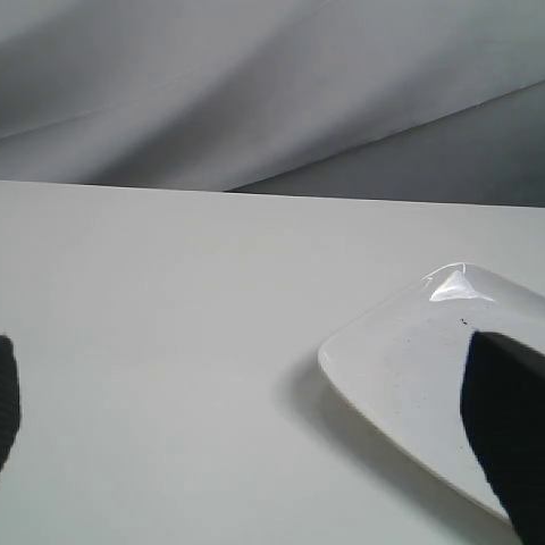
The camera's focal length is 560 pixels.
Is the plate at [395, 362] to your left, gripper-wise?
no
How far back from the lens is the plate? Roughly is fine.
0.40 m
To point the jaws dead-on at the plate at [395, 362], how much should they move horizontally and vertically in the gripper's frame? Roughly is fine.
0.11 m to the right, 0.15 m down
